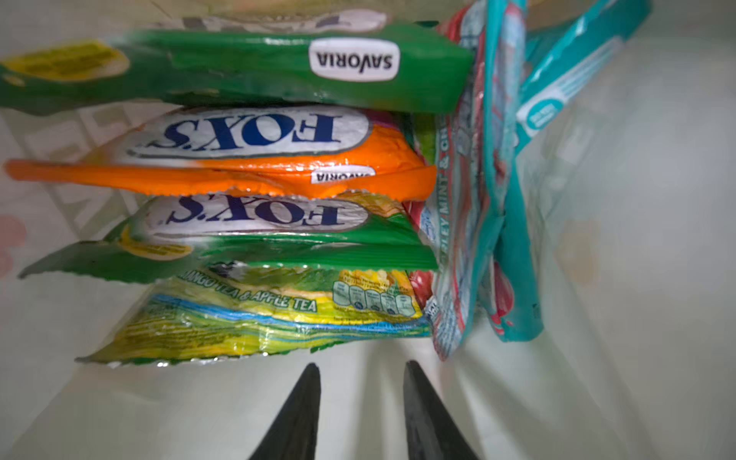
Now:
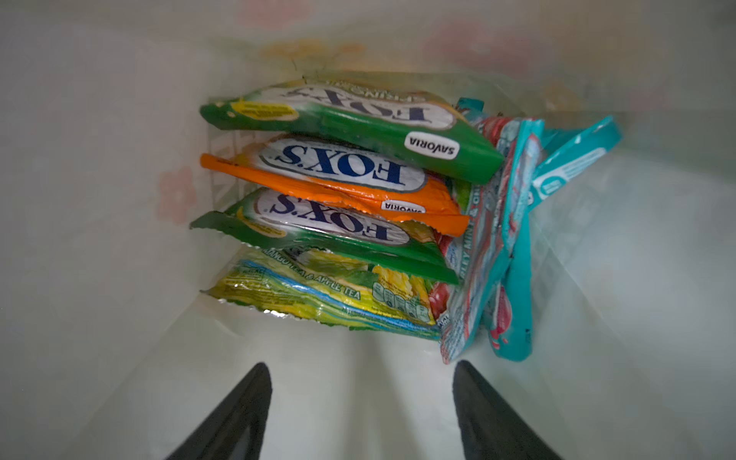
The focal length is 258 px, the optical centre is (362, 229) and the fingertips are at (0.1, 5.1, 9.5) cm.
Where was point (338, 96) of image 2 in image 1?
[205, 21]
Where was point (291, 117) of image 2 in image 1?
[121, 66]
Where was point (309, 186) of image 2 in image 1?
[189, 175]
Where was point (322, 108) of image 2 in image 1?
[159, 34]
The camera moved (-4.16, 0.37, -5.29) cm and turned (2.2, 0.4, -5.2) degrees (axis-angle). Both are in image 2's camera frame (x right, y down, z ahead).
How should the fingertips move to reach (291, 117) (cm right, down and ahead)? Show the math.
Match in image 1: (121, 66)
Lens distortion: small
With the camera's turn undone = (121, 66) rotated by (-2.2, -0.4, 5.2) degrees = (139, 58)
Shift in x = 139 - 291 = -152 px
Pixels from centre = 139 - 362 = -223 px
Depth = (focal length * move right - pixels from centre * move ahead) / shift = (258 * (-4.16) - (-223) * (-5.29)) / (-152) = (-1073.28 - 1179.67) / (-152) = -2252.95 / (-152) = 14.8 cm
Right of the camera: about -4.1 cm
Down from the camera: about -6.0 cm
From the fingertips = (right, down, depth) - fingertips = (-4.1, -6.0, 14.8) - (0.1, 5.1, 9.5) = (-4.2, -11.1, 5.3) cm
Would the fingertips close on that exact spot? no
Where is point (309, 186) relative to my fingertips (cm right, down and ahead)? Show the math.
Match in image 1: (189, 175)
Lens distortion: small
With the camera's turn undone = (189, 175) rotated by (-2.2, -0.4, 5.2) degrees = (193, 170)
Shift in x = 193 - 309 = -116 px
Pixels from centre = 193 - 362 = -169 px
Depth = (focal length * move right - pixels from centre * move ahead) / shift = (258 * (-4.16) - (-169) * (-5.29)) / (-116) = (-1073.28 - 894.01) / (-116) = -1967.29 / (-116) = 17.0 cm
Right of the camera: about -3.5 cm
Down from the camera: about -2.6 cm
From the fingertips = (right, down, depth) - fingertips = (-3.5, -2.6, 17.0) - (0.1, 5.1, 9.5) = (-3.6, -7.7, 7.5) cm
Would the fingertips close on that exact spot? no
